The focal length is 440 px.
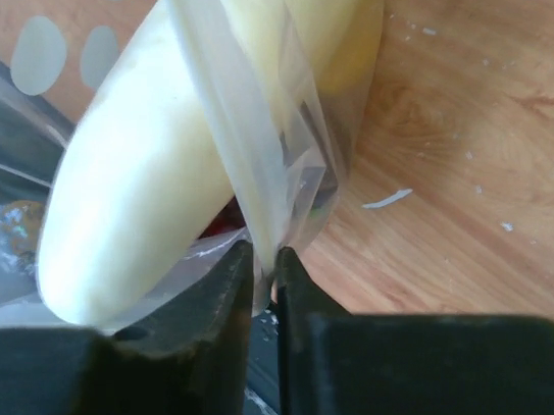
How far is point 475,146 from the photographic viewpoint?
10.12 inches

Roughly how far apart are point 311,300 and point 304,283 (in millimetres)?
11

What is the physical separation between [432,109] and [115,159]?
7.74 inches

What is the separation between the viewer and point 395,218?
0.927 feet

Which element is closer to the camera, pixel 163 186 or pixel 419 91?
pixel 163 186

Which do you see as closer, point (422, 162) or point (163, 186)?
point (163, 186)

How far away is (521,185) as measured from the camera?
0.248 m

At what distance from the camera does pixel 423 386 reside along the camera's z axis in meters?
0.032

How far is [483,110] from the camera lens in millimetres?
254

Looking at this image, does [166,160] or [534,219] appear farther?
[534,219]

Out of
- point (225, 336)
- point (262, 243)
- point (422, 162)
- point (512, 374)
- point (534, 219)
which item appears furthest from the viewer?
point (422, 162)

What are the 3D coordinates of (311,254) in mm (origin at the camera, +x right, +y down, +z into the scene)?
(25, 33, 310)

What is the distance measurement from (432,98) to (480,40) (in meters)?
0.041

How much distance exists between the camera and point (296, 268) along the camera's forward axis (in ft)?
0.379

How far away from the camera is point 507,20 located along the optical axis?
244mm

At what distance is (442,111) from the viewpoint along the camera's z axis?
0.264 metres

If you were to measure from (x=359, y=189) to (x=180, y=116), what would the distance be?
0.556 ft

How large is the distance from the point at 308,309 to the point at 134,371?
0.051 metres

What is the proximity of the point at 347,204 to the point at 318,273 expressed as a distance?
0.176ft

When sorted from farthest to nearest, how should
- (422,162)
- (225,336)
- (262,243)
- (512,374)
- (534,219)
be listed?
(422,162), (534,219), (262,243), (225,336), (512,374)

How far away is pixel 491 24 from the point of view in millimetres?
248

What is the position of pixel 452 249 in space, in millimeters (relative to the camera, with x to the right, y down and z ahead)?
(108, 26, 268)

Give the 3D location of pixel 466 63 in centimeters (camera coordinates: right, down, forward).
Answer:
(11.3, -8.6, 25.6)
